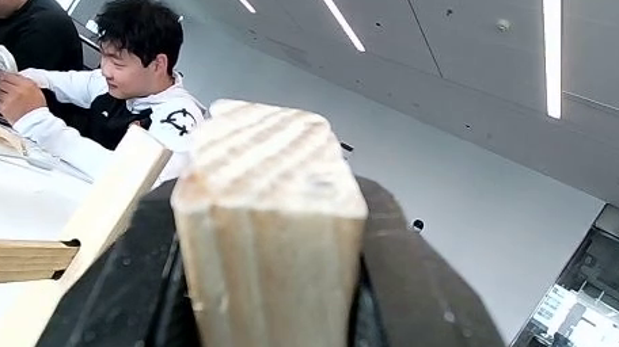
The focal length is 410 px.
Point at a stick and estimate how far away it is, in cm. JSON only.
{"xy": [270, 209], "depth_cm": 5.8}
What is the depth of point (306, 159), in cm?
7.0
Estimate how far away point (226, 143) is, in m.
0.07
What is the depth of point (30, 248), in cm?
25.2
